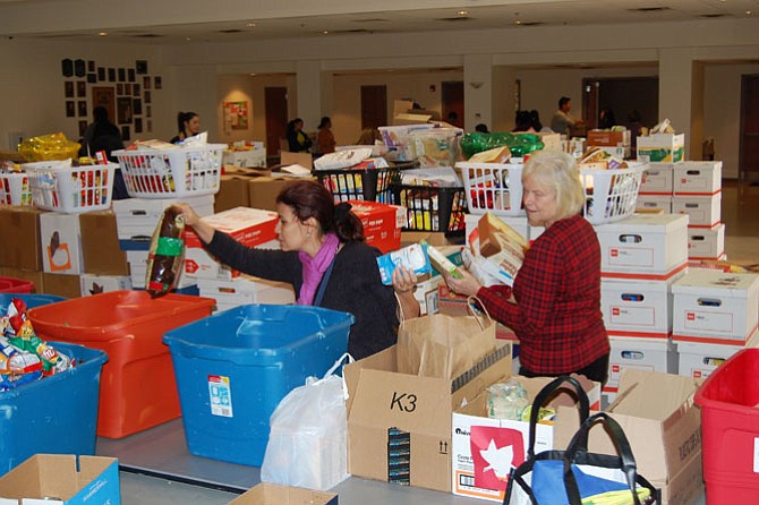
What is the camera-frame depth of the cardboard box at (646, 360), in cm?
436.3
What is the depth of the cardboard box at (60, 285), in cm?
496.5
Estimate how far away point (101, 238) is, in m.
4.79
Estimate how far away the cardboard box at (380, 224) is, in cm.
429.7
